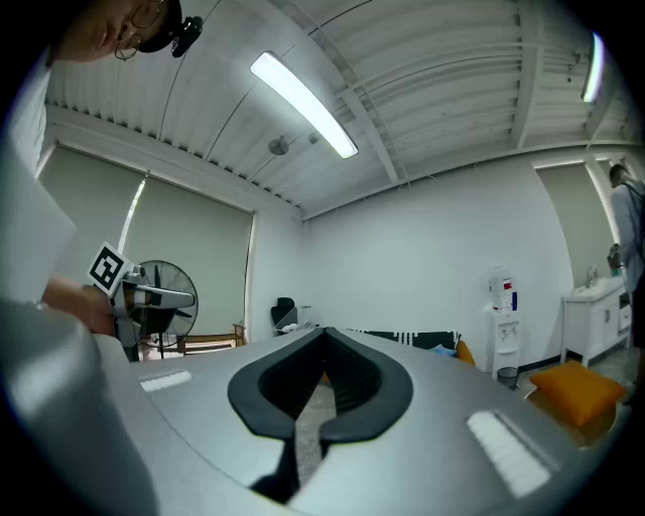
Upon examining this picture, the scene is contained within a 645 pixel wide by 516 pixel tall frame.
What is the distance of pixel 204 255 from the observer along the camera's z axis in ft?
5.790

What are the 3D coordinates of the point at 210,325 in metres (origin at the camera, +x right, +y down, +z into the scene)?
(-1.513, 0.926, 1.650)

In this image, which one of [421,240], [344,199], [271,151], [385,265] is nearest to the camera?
[271,151]

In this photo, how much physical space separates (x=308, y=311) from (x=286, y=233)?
4.944 ft

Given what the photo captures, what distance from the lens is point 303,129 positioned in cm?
138.6

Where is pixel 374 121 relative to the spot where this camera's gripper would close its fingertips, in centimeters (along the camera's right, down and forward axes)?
(55.1, -149.2, 116.3)

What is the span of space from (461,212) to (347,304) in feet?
6.752

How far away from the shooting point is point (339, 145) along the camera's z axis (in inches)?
49.68

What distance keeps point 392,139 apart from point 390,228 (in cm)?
117.9

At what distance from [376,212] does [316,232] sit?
121.0 centimetres

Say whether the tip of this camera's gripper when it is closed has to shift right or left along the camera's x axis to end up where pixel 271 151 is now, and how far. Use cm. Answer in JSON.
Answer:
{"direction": "left", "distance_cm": 50.3}

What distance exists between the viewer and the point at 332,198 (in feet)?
8.681

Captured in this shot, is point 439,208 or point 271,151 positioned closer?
point 271,151

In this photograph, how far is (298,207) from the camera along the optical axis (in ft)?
9.750

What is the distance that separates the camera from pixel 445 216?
1629mm

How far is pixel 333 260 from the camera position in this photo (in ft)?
8.535

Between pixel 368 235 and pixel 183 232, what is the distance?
2631 millimetres

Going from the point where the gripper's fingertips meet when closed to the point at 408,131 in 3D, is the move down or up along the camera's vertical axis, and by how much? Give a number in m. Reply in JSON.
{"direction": "up", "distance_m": 1.494}

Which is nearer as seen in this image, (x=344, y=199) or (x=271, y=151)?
(x=271, y=151)

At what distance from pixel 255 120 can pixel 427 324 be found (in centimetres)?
302.0

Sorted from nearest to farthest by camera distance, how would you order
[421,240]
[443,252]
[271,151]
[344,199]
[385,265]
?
1. [271,151]
2. [443,252]
3. [421,240]
4. [385,265]
5. [344,199]

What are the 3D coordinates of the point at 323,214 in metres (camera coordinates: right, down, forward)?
(-0.012, -0.830, 2.968)

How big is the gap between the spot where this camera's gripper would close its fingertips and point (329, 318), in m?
2.509

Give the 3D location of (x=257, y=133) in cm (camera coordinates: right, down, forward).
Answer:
(-75.0, -138.9, 137.2)

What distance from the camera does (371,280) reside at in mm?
2116

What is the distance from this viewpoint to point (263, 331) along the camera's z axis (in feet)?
6.745

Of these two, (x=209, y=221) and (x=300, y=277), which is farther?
(x=300, y=277)
